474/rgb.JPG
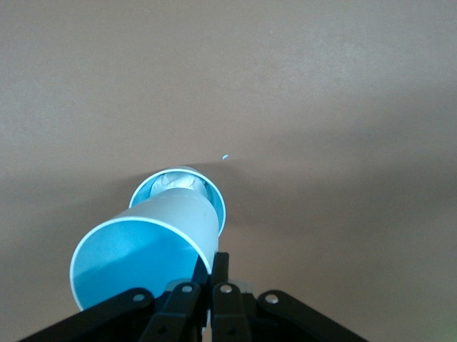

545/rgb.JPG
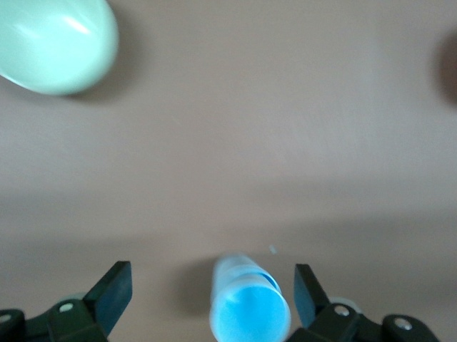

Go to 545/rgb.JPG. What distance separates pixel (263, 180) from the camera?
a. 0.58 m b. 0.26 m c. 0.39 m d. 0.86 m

c

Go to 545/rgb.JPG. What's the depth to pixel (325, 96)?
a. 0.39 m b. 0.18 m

a

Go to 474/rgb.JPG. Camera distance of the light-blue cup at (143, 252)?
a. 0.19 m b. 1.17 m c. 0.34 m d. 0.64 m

a

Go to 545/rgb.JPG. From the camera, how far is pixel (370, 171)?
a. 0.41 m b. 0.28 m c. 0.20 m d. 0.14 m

a

